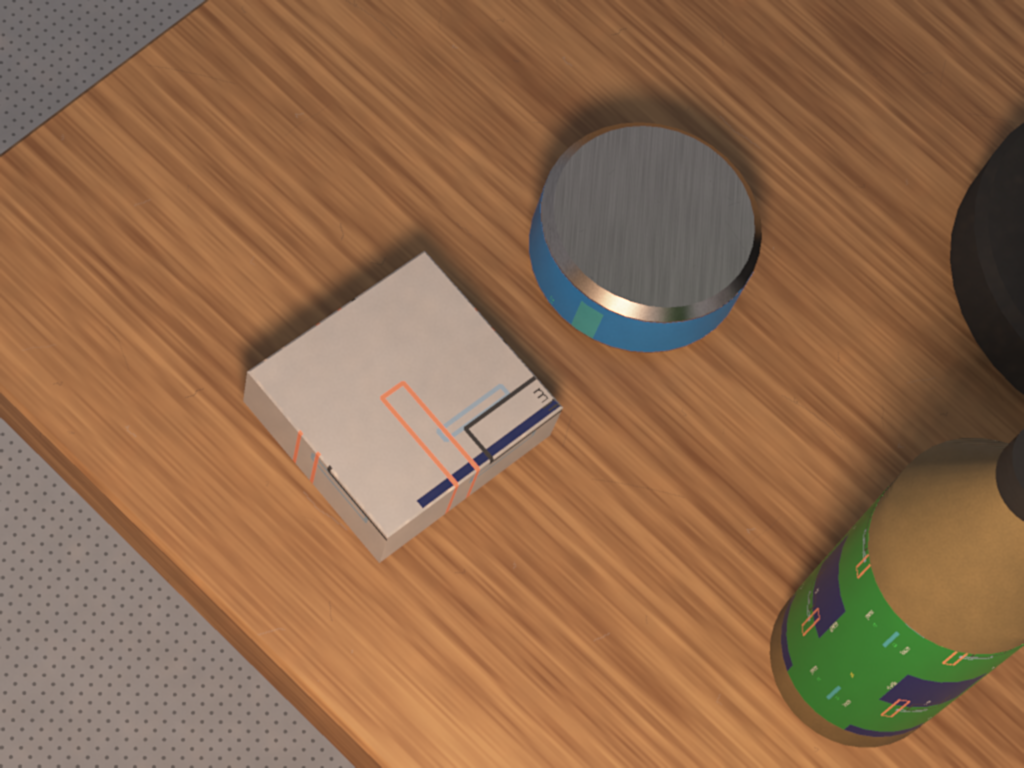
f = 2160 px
- So how far away from us is the box seen at (401, 404) in this picture (cm)?
= 76.7
- Tell me if the can seen at (644, 237) is nearer to the camera than 190 cm. Write 1 for yes and 0 for no.
= 1
- How far off is the spot at pixel (373, 487) from whoever took this picture (cm)?
= 75.3
- Please compare the spot at pixel (851, 706) and the spot at pixel (807, 138) and say which is nearer to the camera.
= spot at pixel (851, 706)
